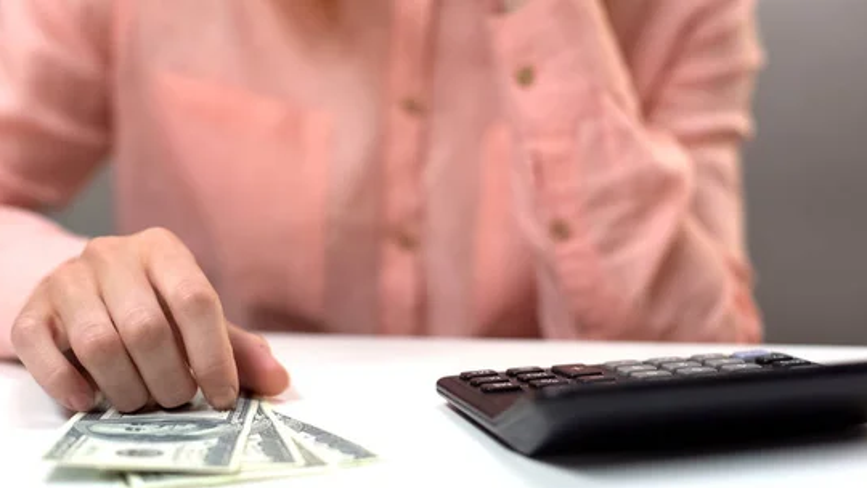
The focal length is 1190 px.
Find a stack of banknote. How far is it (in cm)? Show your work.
Location: (199, 445)
Opposite edges: (55, 445), (376, 458)
Size in pixels = sqrt((376 - 55)**2 + (458 - 445)**2) = 321 px
True size ~ 10.3 cm
Depth = focal length * true size / size in pixels = 1190 * 10.3 / 321 = 38.2 cm
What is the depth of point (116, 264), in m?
0.460
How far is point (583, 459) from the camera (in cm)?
37.5
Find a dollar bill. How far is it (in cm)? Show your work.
Location: (156, 439)
Opposite edges: (45, 453), (248, 432)
Size in pixels = sqrt((248 - 45)**2 + (453 - 432)**2) = 204 px
True size ~ 6.6 cm
Depth = focal length * true size / size in pixels = 1190 * 6.6 / 204 = 38.5 cm
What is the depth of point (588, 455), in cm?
37.8
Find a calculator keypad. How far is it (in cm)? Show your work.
Location: (628, 370)
Opposite edges: (461, 379), (814, 363)
Size in pixels = sqrt((814 - 461)**2 + (379 - 363)**2) = 353 px
True size ~ 12.7 cm
Depth = focal length * true size / size in pixels = 1190 * 12.7 / 353 = 42.8 cm
